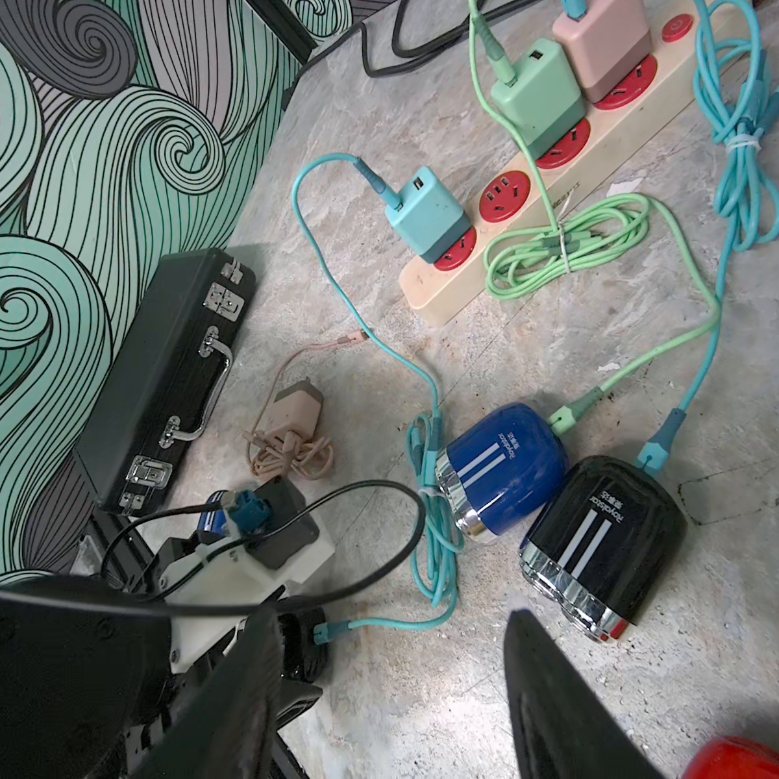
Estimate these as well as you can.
With the power strip as reference, camera depth of the black case at (x=173, y=361): farther.
In this shot, the vertical image direction of the teal charger at (x=428, y=217) with respect to the black case at (x=173, y=361) is up.
For the black case at (x=173, y=361) to get to the pink charger at (x=602, y=30), it must be dragged across the image to the right.
Sliding the power strip over to the black case at (x=173, y=361) would move it in the image in this vertical direction: down.
